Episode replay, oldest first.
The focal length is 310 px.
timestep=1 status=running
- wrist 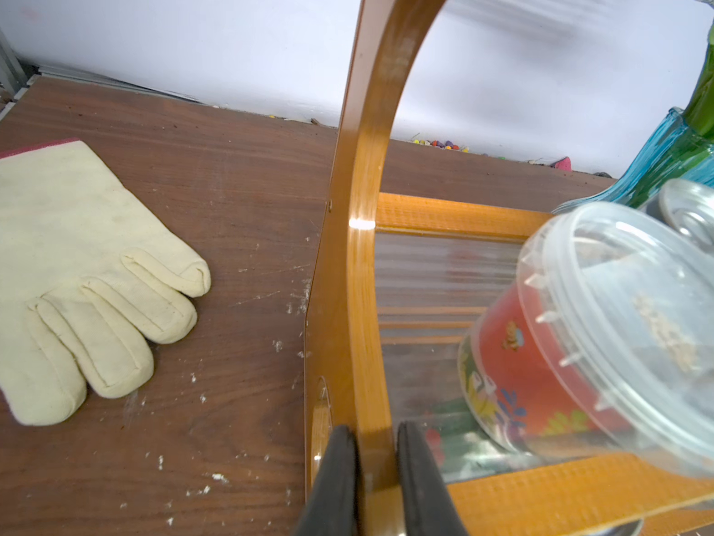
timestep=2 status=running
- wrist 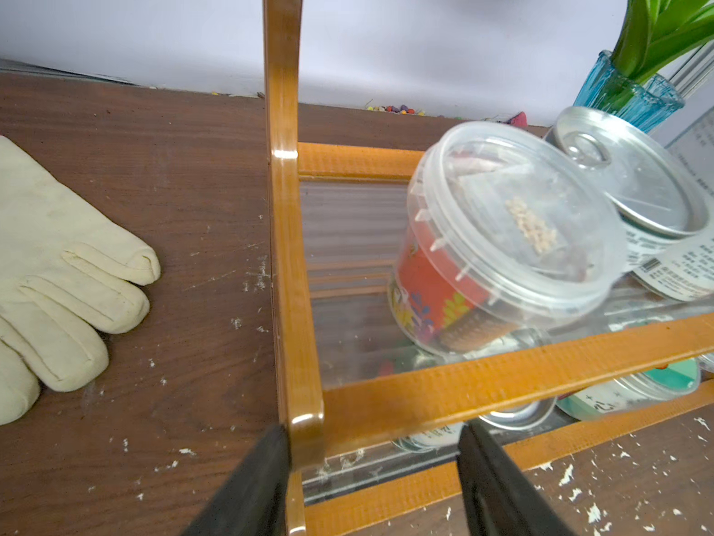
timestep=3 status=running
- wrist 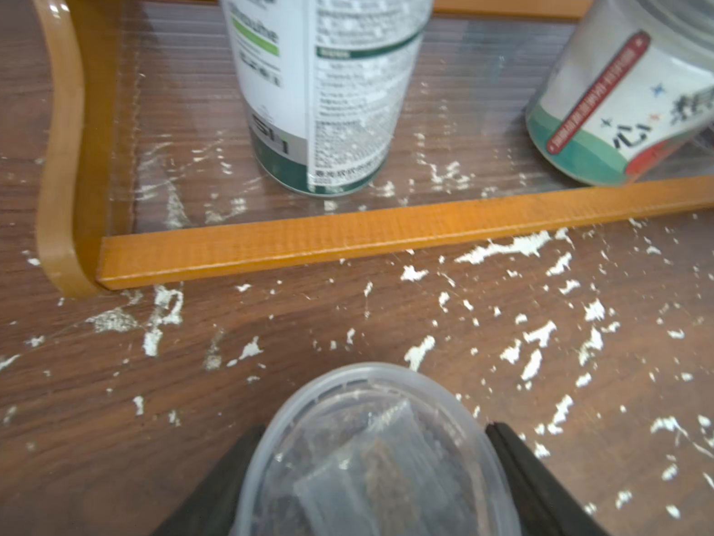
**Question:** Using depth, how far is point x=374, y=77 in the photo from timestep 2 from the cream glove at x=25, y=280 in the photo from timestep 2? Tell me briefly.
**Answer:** Best guess: 470 mm.

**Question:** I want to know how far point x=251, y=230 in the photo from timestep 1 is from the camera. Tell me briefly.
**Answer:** Looks like 328 mm.

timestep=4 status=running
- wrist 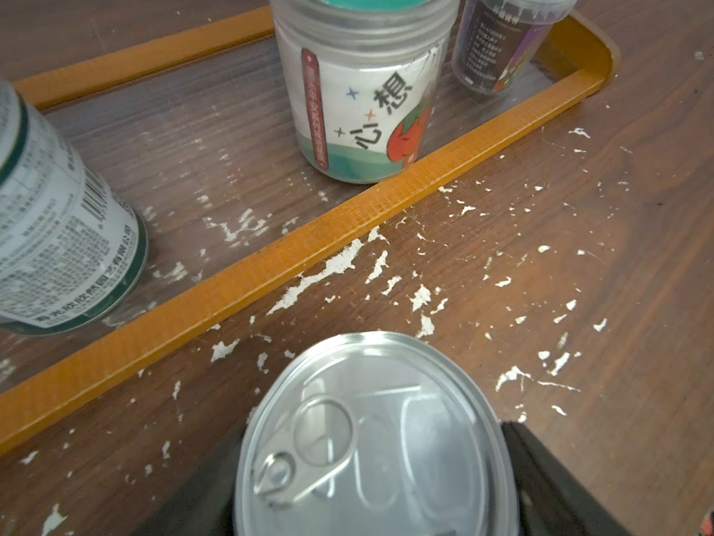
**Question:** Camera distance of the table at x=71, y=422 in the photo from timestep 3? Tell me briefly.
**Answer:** 128 mm from the camera.

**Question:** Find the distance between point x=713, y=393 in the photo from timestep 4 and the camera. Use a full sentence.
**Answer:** Point x=713, y=393 in the photo from timestep 4 sits about 175 mm away.

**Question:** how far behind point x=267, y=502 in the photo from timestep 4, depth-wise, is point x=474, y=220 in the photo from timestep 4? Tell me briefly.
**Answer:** About 126 mm further away.

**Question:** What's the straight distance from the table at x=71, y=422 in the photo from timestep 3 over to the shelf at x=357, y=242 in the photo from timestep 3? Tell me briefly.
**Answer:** Around 134 mm.

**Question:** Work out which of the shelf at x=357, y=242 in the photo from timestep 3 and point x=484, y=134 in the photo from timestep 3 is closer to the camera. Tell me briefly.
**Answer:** That's the shelf at x=357, y=242 in the photo from timestep 3.

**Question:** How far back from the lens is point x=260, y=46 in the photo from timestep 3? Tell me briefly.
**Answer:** Approximately 93 mm.

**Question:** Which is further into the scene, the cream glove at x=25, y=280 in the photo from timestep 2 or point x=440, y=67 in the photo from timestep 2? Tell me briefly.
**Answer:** Probably point x=440, y=67 in the photo from timestep 2.

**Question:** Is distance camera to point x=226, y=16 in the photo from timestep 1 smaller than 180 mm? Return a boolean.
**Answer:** False

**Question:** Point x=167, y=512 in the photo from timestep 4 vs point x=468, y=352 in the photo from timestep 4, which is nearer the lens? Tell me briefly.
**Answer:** Looks like point x=167, y=512 in the photo from timestep 4.

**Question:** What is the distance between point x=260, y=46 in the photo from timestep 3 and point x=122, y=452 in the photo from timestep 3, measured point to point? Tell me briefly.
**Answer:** About 150 mm.

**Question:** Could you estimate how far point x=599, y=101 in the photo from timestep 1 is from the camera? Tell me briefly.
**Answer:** Estimated at 509 mm.

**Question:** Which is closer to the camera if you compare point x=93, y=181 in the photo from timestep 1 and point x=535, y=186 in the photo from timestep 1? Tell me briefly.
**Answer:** point x=93, y=181 in the photo from timestep 1

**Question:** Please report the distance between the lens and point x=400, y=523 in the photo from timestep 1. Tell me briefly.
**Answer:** Close to 59 mm.

